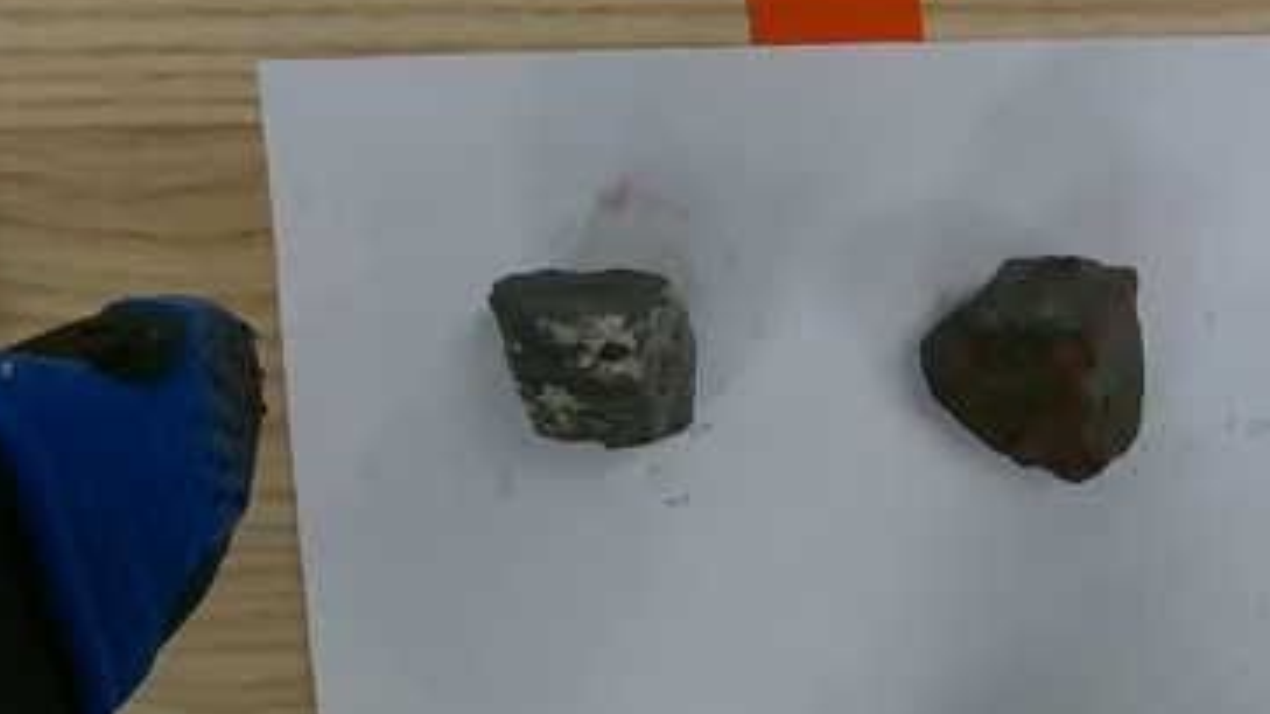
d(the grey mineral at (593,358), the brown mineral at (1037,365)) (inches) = 1.9
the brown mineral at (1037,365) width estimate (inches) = 1.0
